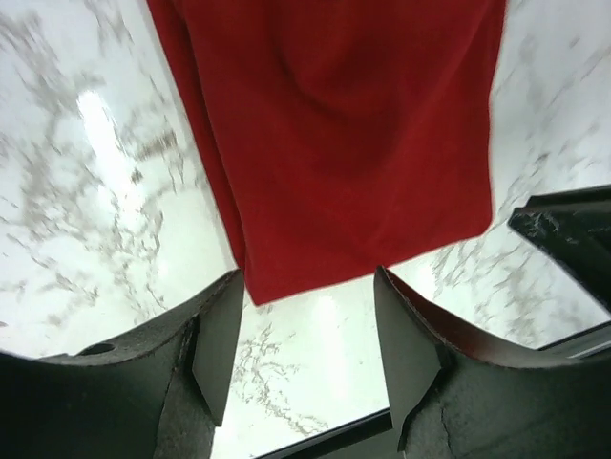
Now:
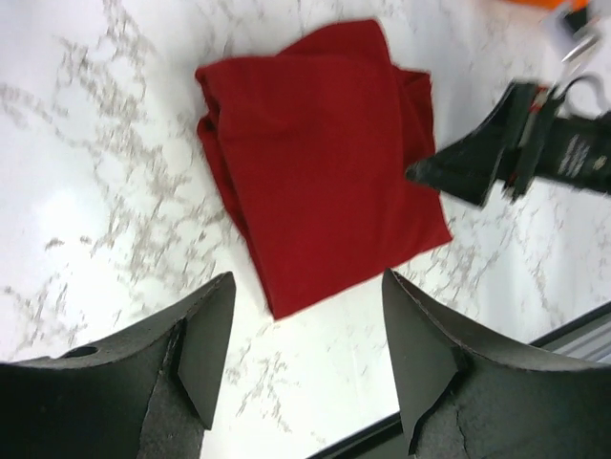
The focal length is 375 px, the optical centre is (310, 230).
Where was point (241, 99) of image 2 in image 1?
out of view
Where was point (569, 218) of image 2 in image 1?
out of view
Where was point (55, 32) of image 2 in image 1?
out of view
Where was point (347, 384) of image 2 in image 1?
[359, 367]
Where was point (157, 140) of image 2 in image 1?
[25, 1]
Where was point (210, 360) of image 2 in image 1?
on the gripper
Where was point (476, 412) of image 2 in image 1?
on the gripper
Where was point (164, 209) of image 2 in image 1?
[66, 133]
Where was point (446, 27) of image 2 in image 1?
out of view
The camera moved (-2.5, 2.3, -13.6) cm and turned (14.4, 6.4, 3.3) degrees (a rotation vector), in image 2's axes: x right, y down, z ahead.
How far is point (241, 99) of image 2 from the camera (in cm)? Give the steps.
Match in image 1: out of view, so can't triangulate
Depth by eye ≈ 28.3 cm
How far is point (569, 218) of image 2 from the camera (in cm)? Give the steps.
Match in image 1: out of view, so can't triangulate
Depth by eye ≈ 54.9 cm
